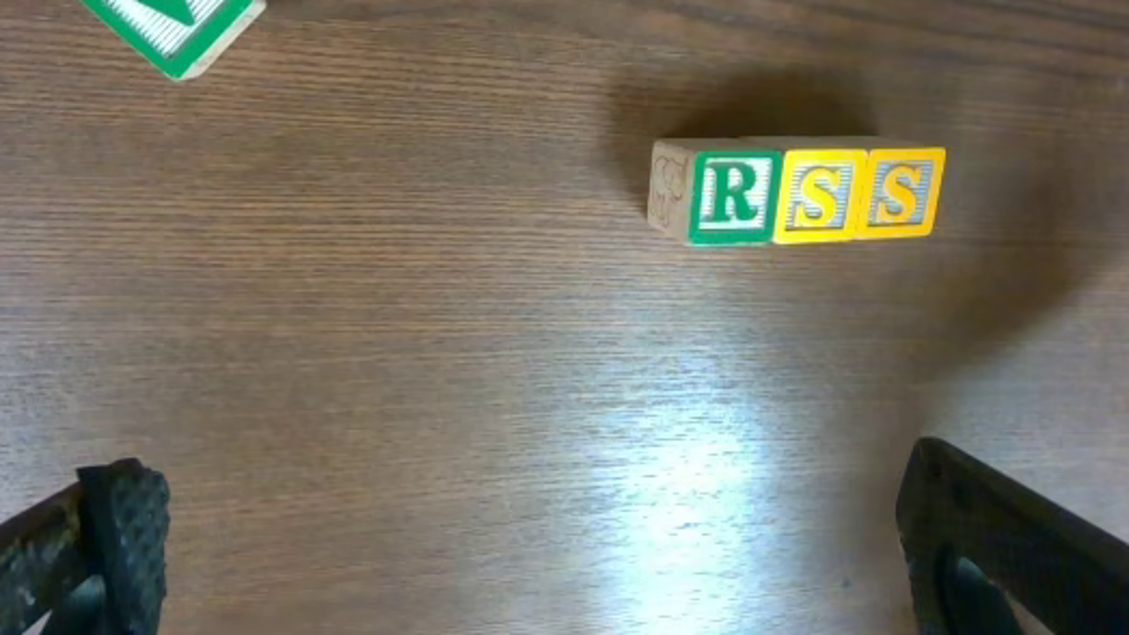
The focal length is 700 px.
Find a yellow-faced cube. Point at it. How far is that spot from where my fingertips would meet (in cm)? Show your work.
Where the fingertips would meet: pixel (502, 496), depth ≈ 9.5 cm
Yellow-faced cube: pixel (905, 171), depth ≈ 22.9 cm
Ahead = object depth − fingertip depth = 22.9 − 9.5 = 13.4 cm
Right of the fingertips ≈ 13.1 cm
Down from the fingertips ≈ -5.9 cm
Straight-line distance = √(ahead² + right² + down²) = √(13.4² + 13.1² + (-5.9)²) = 19.6 cm
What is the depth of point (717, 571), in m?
0.302
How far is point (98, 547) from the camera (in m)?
0.075
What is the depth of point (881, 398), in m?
0.295
